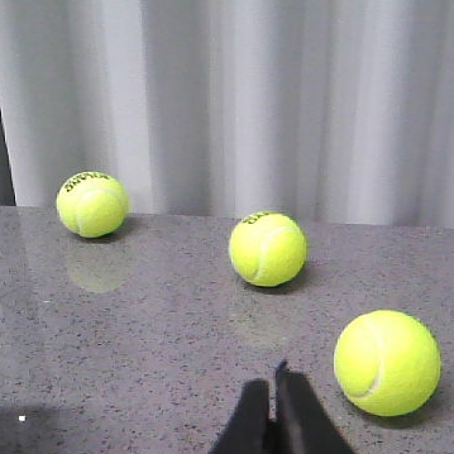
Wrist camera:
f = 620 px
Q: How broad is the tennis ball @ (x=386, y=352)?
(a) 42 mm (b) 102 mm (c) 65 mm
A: c
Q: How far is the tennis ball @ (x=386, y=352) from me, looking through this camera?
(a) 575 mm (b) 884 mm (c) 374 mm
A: c
